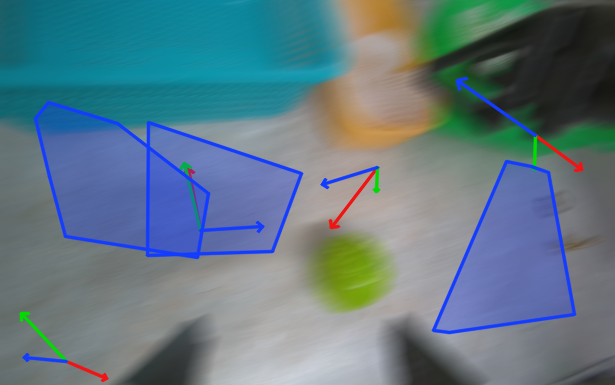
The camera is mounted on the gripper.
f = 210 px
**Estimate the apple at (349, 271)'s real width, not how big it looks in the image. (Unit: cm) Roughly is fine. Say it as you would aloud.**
seven centimetres

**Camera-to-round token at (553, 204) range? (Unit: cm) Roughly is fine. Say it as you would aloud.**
forty-two centimetres

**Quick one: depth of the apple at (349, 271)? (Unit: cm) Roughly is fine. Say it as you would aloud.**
twenty-one centimetres

